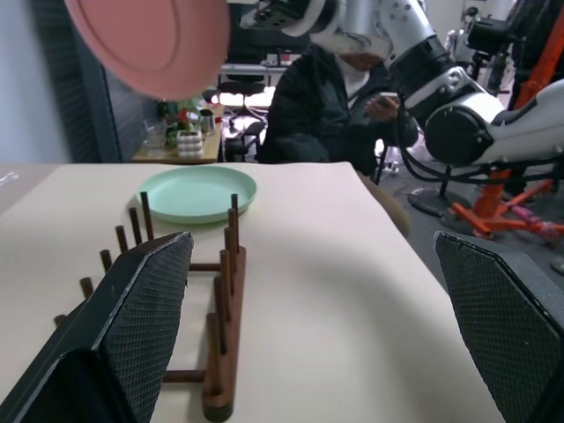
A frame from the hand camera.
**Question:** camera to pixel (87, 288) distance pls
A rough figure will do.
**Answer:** 25 cm

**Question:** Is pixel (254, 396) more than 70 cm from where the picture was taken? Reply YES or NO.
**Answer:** NO

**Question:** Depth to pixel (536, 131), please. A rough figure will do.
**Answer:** 30 cm

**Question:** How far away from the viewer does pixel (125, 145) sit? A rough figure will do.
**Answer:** 112 cm

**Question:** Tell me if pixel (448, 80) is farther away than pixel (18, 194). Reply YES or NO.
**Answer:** NO

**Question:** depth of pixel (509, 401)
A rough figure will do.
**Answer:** 7 cm

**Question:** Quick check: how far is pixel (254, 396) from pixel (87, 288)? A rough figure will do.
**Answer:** 15 cm

